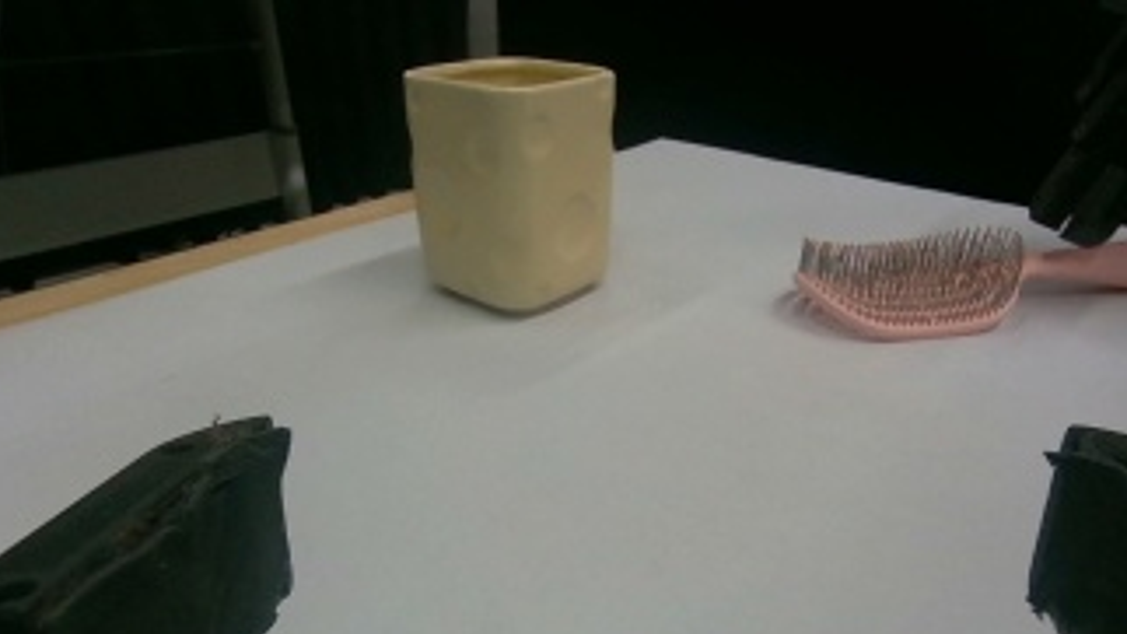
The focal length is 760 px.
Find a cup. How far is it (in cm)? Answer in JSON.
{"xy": [509, 113], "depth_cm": 33.0}
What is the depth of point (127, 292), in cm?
44.4
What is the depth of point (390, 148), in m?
2.31
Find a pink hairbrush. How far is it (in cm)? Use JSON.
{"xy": [929, 288], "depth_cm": 39.2}
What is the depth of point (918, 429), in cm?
31.0
